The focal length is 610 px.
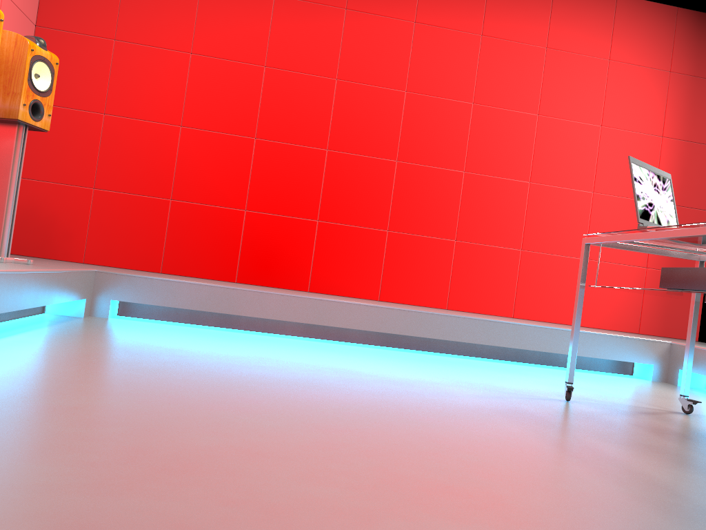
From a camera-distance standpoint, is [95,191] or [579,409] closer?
[579,409]

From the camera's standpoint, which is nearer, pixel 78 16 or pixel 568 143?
pixel 78 16

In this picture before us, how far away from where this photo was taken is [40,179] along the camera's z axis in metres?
4.00

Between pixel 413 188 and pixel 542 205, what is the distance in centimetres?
98

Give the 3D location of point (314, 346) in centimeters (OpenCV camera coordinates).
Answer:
(-21, 43, 326)

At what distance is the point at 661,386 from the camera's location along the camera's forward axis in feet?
11.6

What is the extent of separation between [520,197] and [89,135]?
9.90ft

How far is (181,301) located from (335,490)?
243 centimetres

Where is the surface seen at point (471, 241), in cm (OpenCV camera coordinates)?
(85, -17, 441)

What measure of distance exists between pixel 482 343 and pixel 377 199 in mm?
1312

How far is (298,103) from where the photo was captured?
13.9ft

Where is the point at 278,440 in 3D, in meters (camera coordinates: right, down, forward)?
(-0.17, 0.39, 1.37)

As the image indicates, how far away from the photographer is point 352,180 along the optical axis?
4.29 metres

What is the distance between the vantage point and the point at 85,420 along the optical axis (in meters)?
1.33

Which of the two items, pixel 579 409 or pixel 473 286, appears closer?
pixel 579 409

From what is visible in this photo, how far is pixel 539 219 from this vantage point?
448 cm

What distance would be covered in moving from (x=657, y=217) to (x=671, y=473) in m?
1.13

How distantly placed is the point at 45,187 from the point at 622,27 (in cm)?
427

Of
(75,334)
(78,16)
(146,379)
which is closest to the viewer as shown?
(146,379)

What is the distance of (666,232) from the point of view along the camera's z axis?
2014mm

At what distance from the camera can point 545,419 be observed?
205cm

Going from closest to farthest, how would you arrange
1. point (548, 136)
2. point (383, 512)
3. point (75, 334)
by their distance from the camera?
1. point (383, 512)
2. point (75, 334)
3. point (548, 136)

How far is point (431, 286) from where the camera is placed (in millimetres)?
4364
